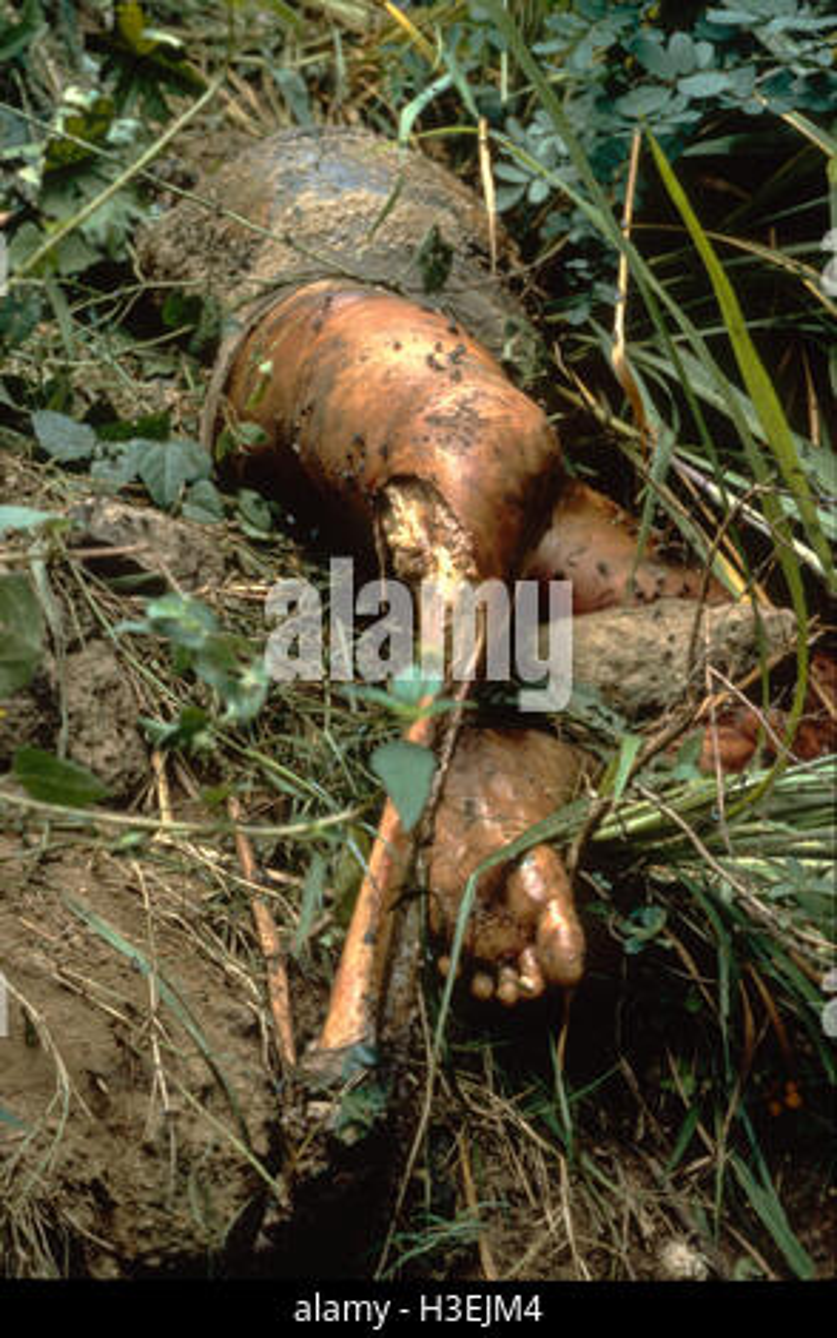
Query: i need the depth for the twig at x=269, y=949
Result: Approx. 120.3 cm.
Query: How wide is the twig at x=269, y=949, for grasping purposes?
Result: Approx. 1.1 cm.
